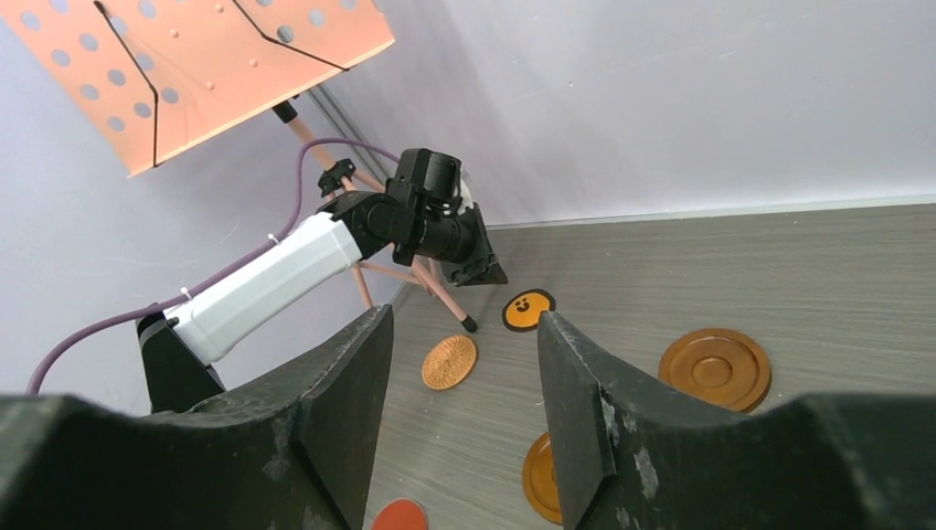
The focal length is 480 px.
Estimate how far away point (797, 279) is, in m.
0.54
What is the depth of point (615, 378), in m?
0.09
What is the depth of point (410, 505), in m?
0.60
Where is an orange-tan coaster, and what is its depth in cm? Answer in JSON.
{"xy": [449, 361], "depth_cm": 74.3}
